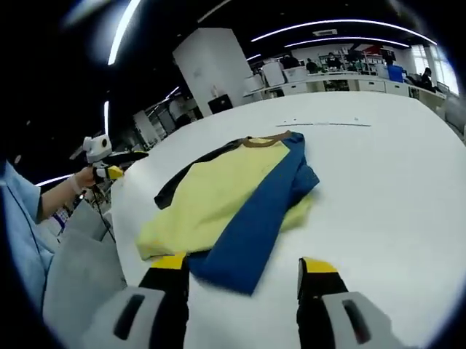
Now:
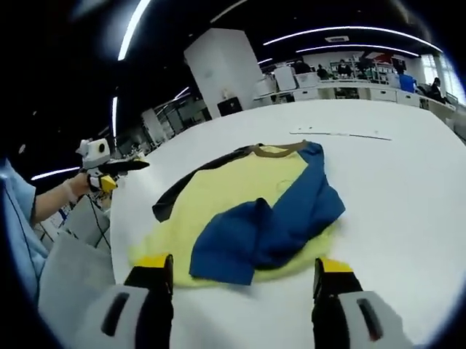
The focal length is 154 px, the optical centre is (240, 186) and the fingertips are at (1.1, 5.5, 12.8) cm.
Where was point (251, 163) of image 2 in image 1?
[241, 153]
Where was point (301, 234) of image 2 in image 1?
[281, 207]
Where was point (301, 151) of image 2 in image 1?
[285, 140]
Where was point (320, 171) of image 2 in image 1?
[301, 155]
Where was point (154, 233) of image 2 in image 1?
[156, 219]
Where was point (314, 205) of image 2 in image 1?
[292, 181]
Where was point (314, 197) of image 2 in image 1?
[293, 175]
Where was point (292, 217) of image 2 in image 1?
[274, 194]
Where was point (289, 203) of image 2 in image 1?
[272, 183]
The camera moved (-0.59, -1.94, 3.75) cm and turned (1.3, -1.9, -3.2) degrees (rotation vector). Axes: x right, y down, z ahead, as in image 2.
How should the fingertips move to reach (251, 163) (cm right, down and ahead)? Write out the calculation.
Match in image 1: (241, 153)
Lens distortion: small
Corrected for the turn = (241, 153) rotated by (-1.3, 1.9, 3.2) degrees = (248, 157)
Disparity in y = 157 - 163 = -6 px, too small to triangulate
Depth ≈ 32.3 cm
Right of the camera = (x - centre x) × depth / focal length = (251 - 240) × 32.3 / 154 = 2.3 cm
Down from the camera = (y - centre y) × depth / focal length = (163 - 186) × 32.3 / 154 = -4.8 cm
Offset = (right, down, depth) - fingertips = (2.3, -4.8, 32.3) - (1.1, 5.5, 12.8) = (1.2, -10.3, 19.5) cm
Between the fingers? no
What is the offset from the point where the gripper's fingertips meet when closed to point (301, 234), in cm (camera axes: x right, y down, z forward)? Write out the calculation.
Match in image 1: (281, 207)
Lens distortion: too large to triangulate
Depth ≈ 14.0 cm
Right of the camera ≈ 6.0 cm
Down from the camera ≈ 4.8 cm
Offset = (right, down, depth) - fingertips = (6.0, 4.8, 14.0) - (1.1, 5.5, 12.8) = (4.9, -0.7, 1.2) cm
Between the fingers? maybe
